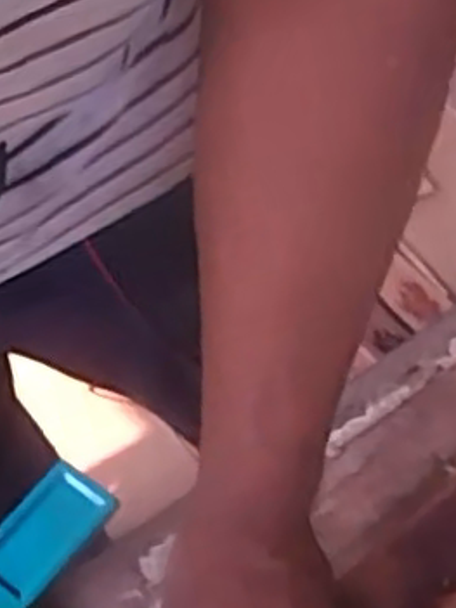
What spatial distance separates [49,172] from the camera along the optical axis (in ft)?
1.567

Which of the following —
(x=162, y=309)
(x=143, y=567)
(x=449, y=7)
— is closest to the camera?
(x=449, y=7)

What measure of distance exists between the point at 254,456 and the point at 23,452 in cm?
53.0

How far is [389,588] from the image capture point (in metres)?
0.524

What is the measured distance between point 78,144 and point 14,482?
19.05 inches

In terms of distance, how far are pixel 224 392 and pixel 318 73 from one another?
13.6cm

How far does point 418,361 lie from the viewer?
60.7 cm

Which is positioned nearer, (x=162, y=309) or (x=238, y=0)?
(x=238, y=0)

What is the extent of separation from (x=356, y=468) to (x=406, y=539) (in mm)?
49

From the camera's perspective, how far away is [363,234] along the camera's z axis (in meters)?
0.371

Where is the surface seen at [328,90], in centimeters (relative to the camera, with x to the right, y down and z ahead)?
(3.2, -6.8, 34.7)

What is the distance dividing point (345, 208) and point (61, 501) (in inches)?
9.94

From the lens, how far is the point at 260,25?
34.4 centimetres

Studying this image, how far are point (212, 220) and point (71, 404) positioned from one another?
3.017 ft

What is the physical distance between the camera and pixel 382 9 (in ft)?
1.087

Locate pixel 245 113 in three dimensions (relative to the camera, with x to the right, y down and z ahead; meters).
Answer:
(0.006, -0.063, 0.360)

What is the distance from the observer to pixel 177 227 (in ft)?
1.920

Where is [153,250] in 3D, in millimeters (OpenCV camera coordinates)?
(-42, -29, 599)

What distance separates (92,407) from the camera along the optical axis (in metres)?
1.283

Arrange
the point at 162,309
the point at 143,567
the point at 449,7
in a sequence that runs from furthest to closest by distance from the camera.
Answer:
the point at 162,309 > the point at 143,567 > the point at 449,7

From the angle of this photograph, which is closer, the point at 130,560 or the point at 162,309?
the point at 130,560

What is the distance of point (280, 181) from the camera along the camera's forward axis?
366mm
